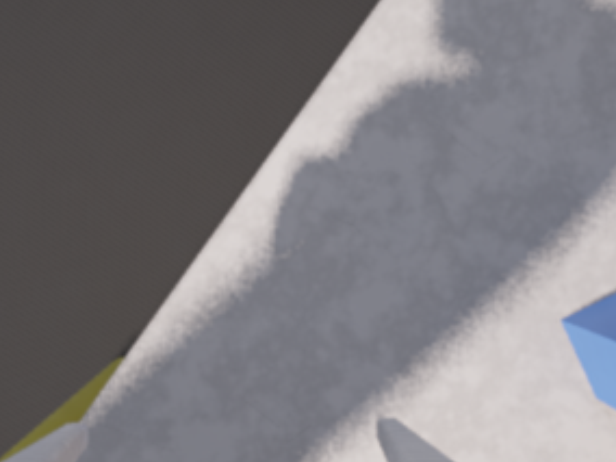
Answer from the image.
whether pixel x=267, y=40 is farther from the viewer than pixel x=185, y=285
yes
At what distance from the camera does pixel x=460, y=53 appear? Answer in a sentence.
It's roughly 29.6 cm from the lens.
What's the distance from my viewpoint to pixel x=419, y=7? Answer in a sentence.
It's about 29.5 cm away.
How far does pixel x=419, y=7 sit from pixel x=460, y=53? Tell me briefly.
~2.8 cm
